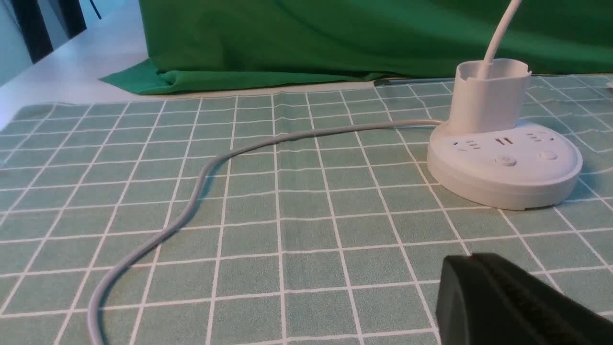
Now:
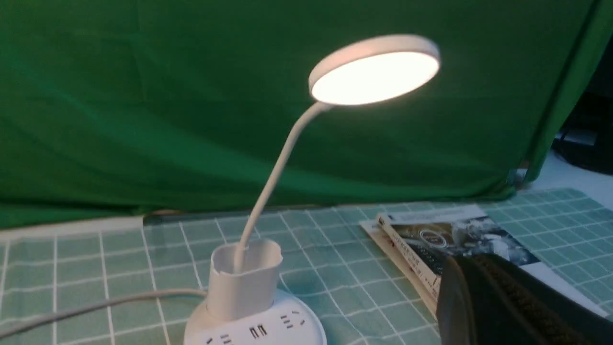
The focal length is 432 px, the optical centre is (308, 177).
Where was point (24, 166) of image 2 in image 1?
[282, 31]
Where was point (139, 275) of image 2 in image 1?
[378, 114]
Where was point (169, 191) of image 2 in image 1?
[398, 55]
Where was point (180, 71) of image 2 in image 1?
out of view
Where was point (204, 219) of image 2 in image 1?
[430, 82]
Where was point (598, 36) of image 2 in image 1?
out of view
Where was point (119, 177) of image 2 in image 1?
[355, 41]
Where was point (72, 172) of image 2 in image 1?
[318, 37]
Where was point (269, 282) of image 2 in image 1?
[516, 94]
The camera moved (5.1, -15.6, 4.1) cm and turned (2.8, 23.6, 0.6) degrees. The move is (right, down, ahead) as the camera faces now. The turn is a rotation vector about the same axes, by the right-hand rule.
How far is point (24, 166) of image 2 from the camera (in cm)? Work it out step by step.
Match in image 1: (282, 31)
Lens distortion: small
Without the rotation = (282, 31) rotated by (-2.8, -23.6, -0.6) degrees = (88, 40)
Parallax in y = 40 - 166 = -126 px
Pixels from centre = 40 - 177 = -137 px
Depth = (focal length * move down - pixels from centre * move ahead) / parallax = (432 * (-15.6) - (-137) * 4.1) / (-126) = (-6739.2 - (-561.7)) / (-126) = -6177.5 / (-126) = 49.0 cm
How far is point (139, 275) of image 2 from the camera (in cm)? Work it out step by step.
Match in image 1: (378, 114)
Lens distortion: small
Without the rotation = (378, 114) rotated by (-2.8, -23.6, -0.6) degrees = (197, 135)
Parallax in y = 135 - 275 = -140 px
Pixels from centre = 135 - 177 = -42 px
Depth = (focal length * move down - pixels from centre * move ahead) / parallax = (432 * (-15.6) - (-42) * 4.1) / (-140) = (-6739.2 - (-172.2)) / (-140) = -6567 / (-140) = 46.9 cm
